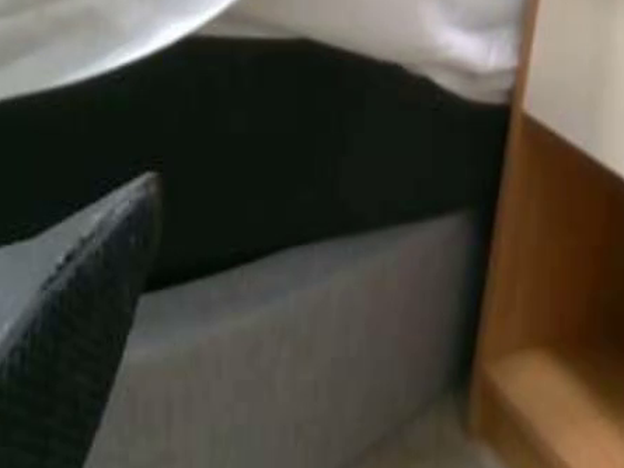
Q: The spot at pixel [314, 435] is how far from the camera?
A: It's roughly 25.2 inches from the lens.
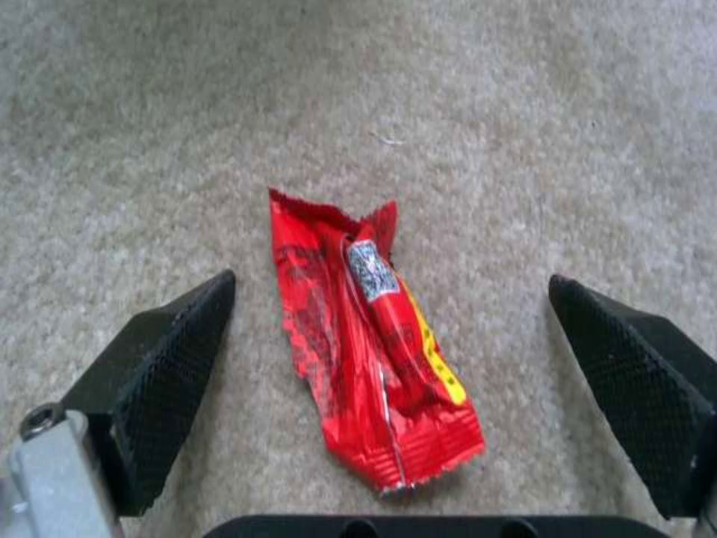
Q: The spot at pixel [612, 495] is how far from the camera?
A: It's roughly 4.5 inches from the lens.
